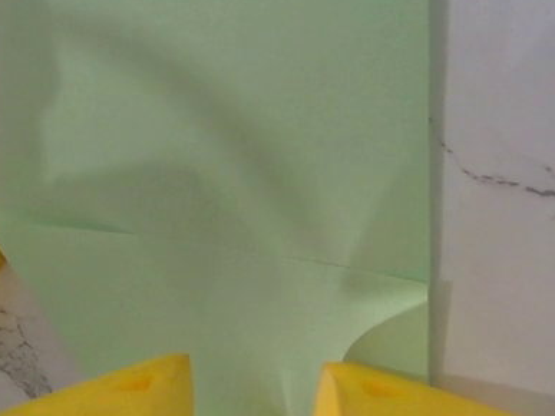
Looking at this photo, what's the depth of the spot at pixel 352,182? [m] 0.089 metres.
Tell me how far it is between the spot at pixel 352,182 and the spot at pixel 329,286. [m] 0.017 metres.
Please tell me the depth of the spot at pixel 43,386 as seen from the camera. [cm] 12.9 centimetres.
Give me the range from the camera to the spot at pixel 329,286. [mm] 93 millimetres.
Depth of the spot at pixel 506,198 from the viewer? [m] 0.079 metres.
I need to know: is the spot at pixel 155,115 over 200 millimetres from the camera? Nope.
